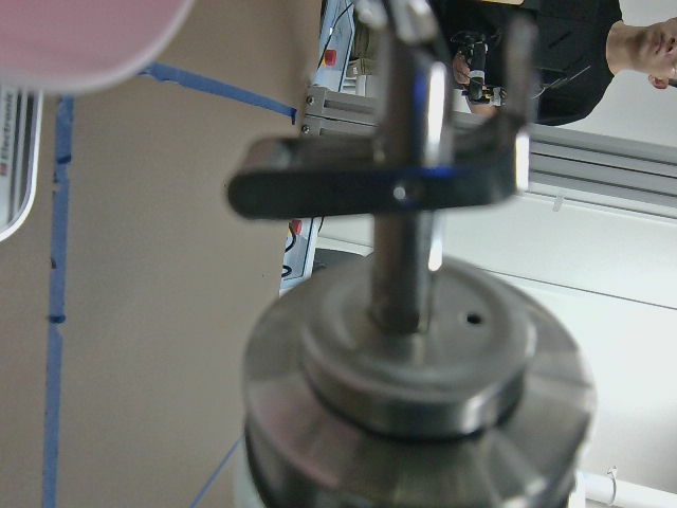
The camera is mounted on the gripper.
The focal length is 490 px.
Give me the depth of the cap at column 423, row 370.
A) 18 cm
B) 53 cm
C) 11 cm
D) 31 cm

C

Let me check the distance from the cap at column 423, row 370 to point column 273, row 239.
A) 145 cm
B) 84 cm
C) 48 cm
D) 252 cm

C

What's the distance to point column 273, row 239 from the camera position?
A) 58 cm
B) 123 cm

A

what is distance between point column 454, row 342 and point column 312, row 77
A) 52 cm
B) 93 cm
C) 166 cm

A

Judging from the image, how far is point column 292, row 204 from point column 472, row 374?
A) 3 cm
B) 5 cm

B

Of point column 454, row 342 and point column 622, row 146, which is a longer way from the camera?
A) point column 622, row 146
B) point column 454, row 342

A

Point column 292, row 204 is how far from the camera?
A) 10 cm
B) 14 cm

A

